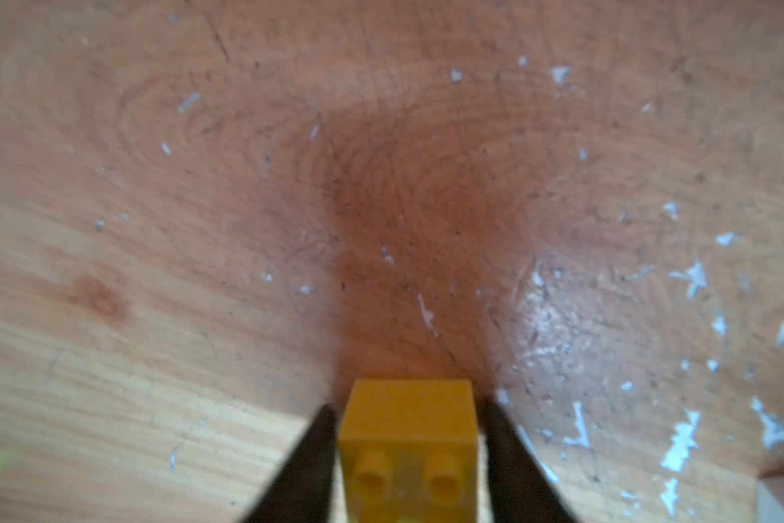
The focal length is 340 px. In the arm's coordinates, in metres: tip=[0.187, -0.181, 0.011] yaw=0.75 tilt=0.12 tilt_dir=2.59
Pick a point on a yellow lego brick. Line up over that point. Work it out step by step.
Yellow lego brick: pixel (410, 422)
Spot straight below the gripper: (407, 420)
Gap right in the image: about 0.001 m
Gap up in the image: about 0.013 m
Image right, in the arm's axes = (cos(yaw), sin(yaw)) = (cos(0.75), sin(0.75)) = (0.732, 0.682)
Image up, in the arm's axes = (-sin(yaw), cos(yaw)) = (-0.682, 0.732)
Move = gap right * image right + gap up * image up = 0.001 * (0.732, 0.682) + 0.013 * (-0.682, 0.732) = (-0.008, 0.010) m
Target = tip + move = (0.187, -0.181) + (-0.008, 0.010) = (0.179, -0.171) m
Length of the move = sqrt((-0.008)^2 + 0.010^2) = 0.013 m
Lined up before the move (within 0.02 m)? 0.013 < 0.02, so yes
